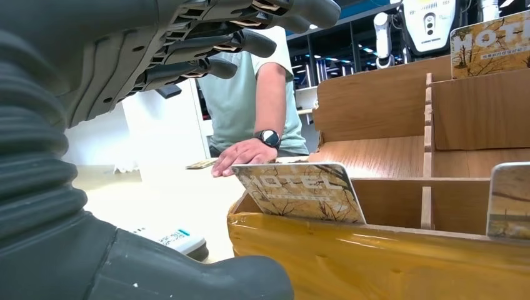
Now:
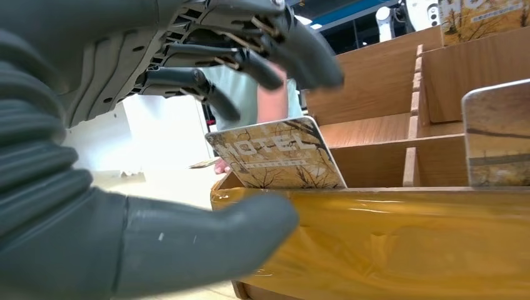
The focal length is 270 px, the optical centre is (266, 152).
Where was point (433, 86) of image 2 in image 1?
[440, 115]
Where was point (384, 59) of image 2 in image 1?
[393, 84]
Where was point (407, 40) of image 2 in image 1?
[416, 67]
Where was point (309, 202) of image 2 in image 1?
[328, 235]
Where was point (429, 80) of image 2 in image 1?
[437, 110]
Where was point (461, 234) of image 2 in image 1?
[476, 279]
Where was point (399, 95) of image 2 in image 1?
[406, 119]
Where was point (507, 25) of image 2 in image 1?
[514, 64]
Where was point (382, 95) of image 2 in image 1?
[389, 118]
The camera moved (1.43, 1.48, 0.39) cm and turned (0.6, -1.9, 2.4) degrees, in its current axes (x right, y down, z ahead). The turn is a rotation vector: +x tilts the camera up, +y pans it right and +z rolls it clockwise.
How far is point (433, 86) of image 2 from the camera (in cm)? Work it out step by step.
In image 1: (440, 115)
Lens distortion: small
Without the rotation = (440, 115) rotated by (-0.6, 1.9, -2.4) degrees = (451, 109)
Disparity in y = 109 - 86 = 23 px
Pixels from centre = 109 - 152 = -43 px
Depth = (focal length · move down - pixels from centre · move ahead) / disparity = (270 · 1.48 - (-43) · 0.39) / 23 = (399.6 - (-16.77)) / 23 = 416.37 / 23 = 18.1 cm
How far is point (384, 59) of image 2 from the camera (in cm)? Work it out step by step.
In image 1: (393, 84)
Lens distortion: small
Without the rotation = (393, 84) rotated by (-0.6, 1.9, -2.4) degrees = (401, 80)
Disparity in y = 80 - 59 = 21 px
Pixels from centre = 80 - 152 = -72 px
Depth = (focal length · move down - pixels from centre · move ahead) / disparity = (270 · 1.48 - (-72) · 0.39) / 21 = (399.6 - (-28.08)) / 21 = 427.68 / 21 = 20.4 cm
